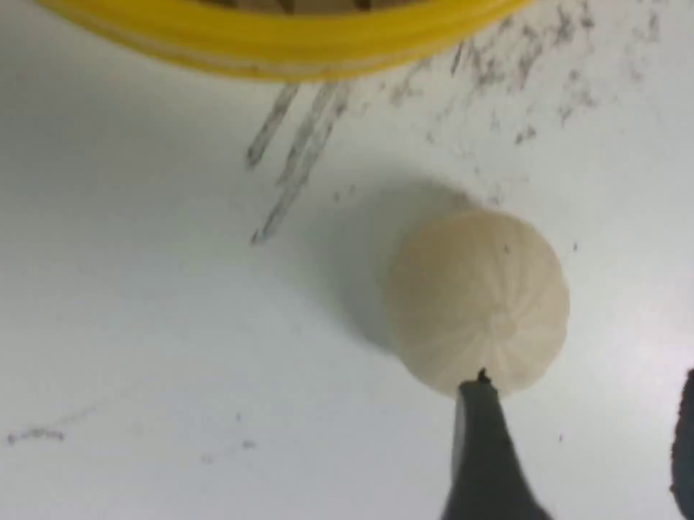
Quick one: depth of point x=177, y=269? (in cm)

19.3 centimeters

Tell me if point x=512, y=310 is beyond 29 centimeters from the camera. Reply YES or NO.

NO

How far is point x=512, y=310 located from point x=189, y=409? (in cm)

10.2 centimeters

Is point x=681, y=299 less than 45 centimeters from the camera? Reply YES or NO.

YES

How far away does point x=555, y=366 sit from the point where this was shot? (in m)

0.213 meters

